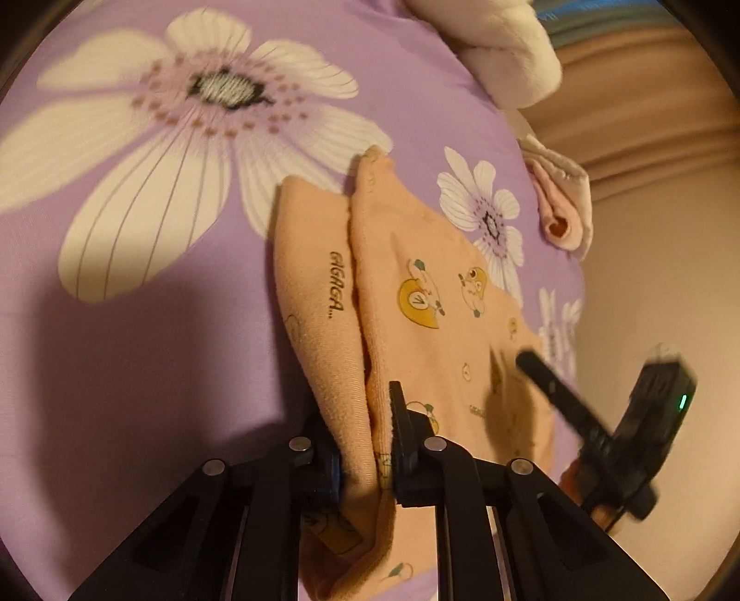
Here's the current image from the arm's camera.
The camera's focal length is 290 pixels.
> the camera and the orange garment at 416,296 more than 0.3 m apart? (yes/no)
No.
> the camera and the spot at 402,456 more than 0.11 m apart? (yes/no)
No.
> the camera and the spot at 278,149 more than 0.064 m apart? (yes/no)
Yes.
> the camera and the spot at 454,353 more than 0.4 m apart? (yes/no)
No.
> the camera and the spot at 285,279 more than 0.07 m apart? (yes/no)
Yes.
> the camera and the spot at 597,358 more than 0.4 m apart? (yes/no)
Yes.
